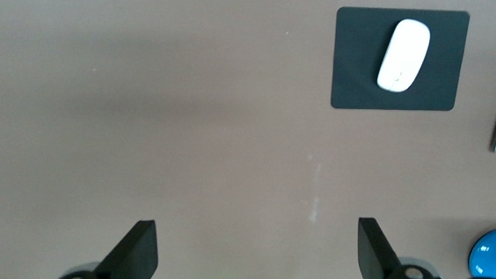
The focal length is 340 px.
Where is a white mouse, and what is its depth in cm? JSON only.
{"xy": [407, 47], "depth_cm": 51.3}
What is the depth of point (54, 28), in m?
0.52
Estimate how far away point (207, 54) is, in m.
0.53
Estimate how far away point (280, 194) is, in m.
0.61
